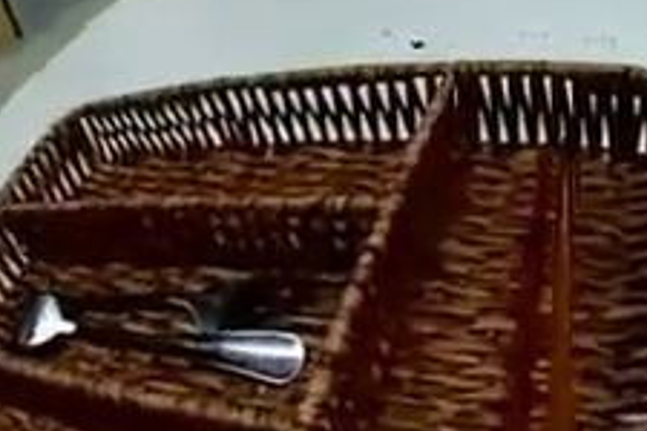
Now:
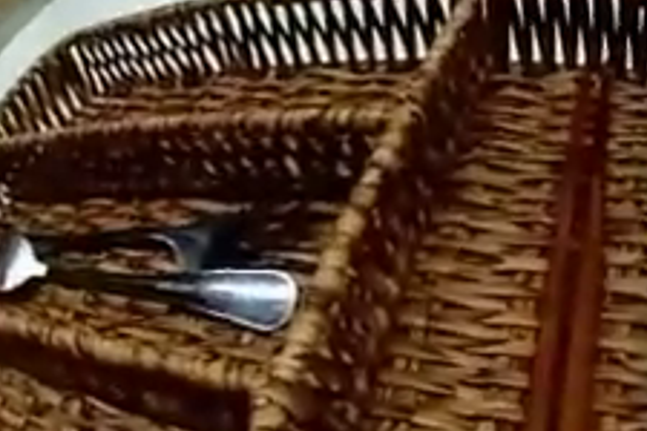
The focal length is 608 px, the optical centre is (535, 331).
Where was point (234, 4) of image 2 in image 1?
[235, 88]
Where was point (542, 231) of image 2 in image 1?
[508, 295]
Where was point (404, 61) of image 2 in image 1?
[388, 142]
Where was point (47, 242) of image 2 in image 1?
[71, 302]
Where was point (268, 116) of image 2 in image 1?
[275, 200]
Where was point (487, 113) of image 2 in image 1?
[462, 190]
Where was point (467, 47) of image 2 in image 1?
[442, 139]
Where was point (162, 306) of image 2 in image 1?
[184, 361]
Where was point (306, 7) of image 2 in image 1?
[300, 93]
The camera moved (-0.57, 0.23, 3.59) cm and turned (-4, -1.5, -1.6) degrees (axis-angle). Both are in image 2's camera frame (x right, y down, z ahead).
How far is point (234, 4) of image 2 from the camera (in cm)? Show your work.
In image 1: (235, 88)
Lens distortion: too large to triangulate
Depth ~ 21.6 cm
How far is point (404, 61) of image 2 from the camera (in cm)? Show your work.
In image 1: (388, 142)
Lens distortion: too large to triangulate
Depth ~ 23.4 cm
